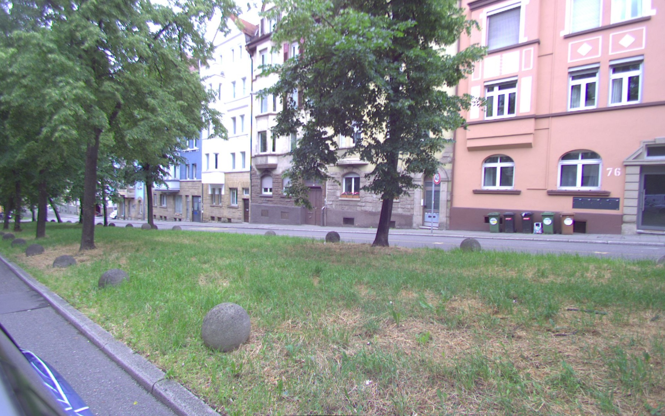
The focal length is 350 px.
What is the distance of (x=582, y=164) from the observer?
14541 mm

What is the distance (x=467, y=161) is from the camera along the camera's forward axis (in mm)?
17509

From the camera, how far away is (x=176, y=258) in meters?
7.99

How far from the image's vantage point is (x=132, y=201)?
164ft

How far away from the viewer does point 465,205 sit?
17616mm

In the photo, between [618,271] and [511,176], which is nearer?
[618,271]

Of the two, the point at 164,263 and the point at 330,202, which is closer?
the point at 164,263

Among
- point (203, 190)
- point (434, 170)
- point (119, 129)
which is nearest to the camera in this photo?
point (434, 170)

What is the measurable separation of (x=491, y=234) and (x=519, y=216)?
161 cm

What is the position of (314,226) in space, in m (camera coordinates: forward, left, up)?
(25.52, 0.94, -1.42)

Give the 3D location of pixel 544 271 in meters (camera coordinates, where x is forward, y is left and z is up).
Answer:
(5.57, -3.50, -1.02)

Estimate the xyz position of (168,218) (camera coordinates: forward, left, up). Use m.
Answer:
(41.46, 19.02, -1.36)

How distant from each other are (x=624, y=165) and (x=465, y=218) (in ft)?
21.2

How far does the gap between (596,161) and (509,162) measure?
3429mm

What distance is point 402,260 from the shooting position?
7.14 m

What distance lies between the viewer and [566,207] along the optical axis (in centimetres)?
1475

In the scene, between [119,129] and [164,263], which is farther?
[119,129]

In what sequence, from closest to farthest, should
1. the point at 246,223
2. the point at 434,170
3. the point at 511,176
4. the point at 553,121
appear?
the point at 434,170
the point at 553,121
the point at 511,176
the point at 246,223

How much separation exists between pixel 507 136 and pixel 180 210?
35.4 m

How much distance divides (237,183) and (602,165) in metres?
26.2

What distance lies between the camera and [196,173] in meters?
36.7

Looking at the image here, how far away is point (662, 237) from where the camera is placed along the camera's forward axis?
1222 cm

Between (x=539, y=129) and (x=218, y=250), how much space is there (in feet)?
47.2
